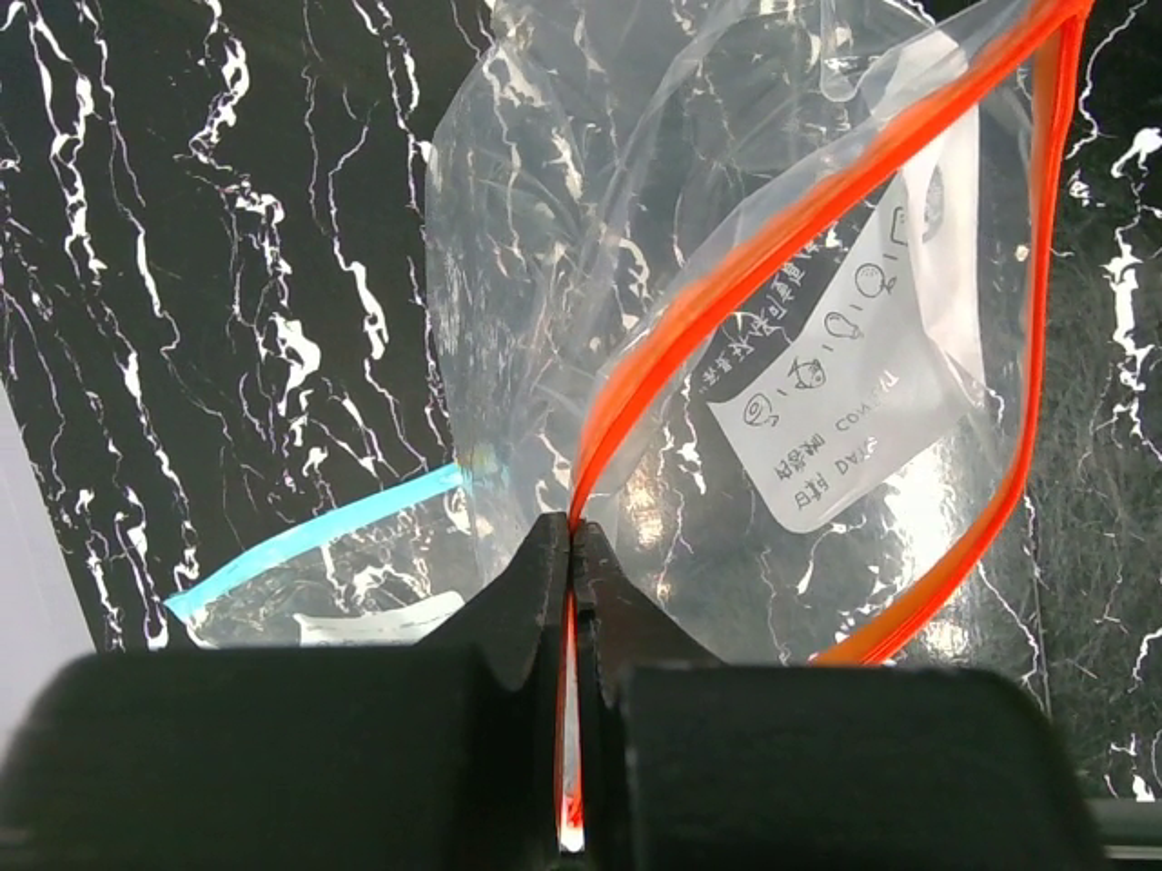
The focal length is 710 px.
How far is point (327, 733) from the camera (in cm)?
3.3
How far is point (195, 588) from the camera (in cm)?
41.6
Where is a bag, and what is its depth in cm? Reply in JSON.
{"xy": [739, 234], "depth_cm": 32.1}
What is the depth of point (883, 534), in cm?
33.0
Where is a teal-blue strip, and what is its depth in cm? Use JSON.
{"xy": [340, 521], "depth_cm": 41.3}
